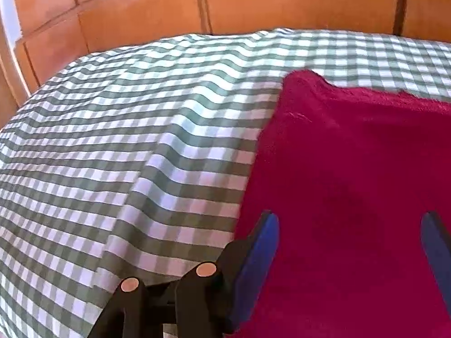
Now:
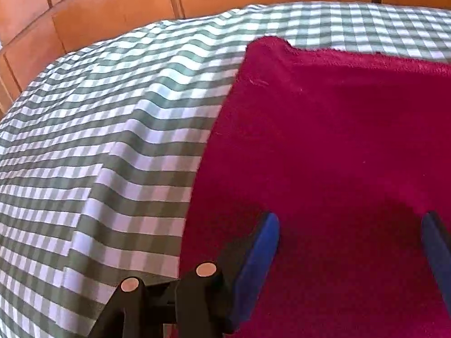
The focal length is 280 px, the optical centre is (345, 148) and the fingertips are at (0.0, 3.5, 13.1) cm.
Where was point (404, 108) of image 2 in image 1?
[426, 147]
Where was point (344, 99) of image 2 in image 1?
[375, 137]
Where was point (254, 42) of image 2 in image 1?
[291, 74]
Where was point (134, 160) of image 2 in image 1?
[170, 172]
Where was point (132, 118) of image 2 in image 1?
[168, 132]
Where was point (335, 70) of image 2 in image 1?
[365, 107]
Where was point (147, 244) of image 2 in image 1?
[184, 252]
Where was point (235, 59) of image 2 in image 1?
[267, 84]
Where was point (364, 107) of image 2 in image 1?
[392, 144]
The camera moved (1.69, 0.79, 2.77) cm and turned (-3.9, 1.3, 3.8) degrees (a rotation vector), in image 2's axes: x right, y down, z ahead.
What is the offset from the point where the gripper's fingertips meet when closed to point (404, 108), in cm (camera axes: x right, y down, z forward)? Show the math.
Match in image 1: (426, 147)
Lens distortion: too large to triangulate
Estimated depth ~ 18.8 cm
Right of the camera = (x - centre x) * depth / focal length = (404 - 345) * 18.8 / 280 = 4.0 cm
Down from the camera = (y - centre y) * depth / focal length = (108 - 148) * 18.8 / 280 = -2.7 cm
From the fingertips = (right, down, depth) - fingertips = (4.0, -2.7, 18.8) - (0.0, 3.5, 13.1) = (4.0, -6.2, 5.7) cm
Between the fingers? no
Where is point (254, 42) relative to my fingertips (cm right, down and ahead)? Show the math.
Match in image 1: (291, 74)
Lens distortion: too large to triangulate
Estimated depth ~ 21.8 cm
Right of the camera ~ -7.9 cm
Down from the camera ~ -9.0 cm
From the fingertips = (right, down, depth) - fingertips = (-7.9, -9.0, 21.8) - (0.0, 3.5, 13.1) = (-7.9, -12.5, 8.7) cm
Between the fingers? no
